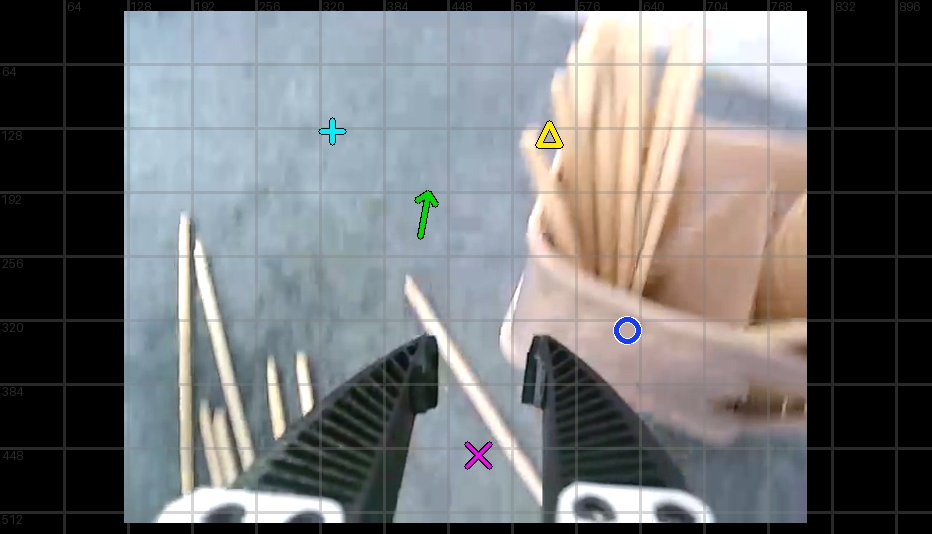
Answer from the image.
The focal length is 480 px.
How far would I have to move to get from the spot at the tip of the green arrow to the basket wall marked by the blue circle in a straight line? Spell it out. twenty centimetres
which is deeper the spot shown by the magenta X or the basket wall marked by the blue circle the spot shown by the magenta X
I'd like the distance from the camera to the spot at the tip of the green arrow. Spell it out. thirty-three centimetres
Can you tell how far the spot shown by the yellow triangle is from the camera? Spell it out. thirty-five centimetres
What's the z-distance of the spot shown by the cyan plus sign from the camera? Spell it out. thirty-four centimetres
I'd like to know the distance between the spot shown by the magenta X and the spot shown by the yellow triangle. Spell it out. twenty-two centimetres
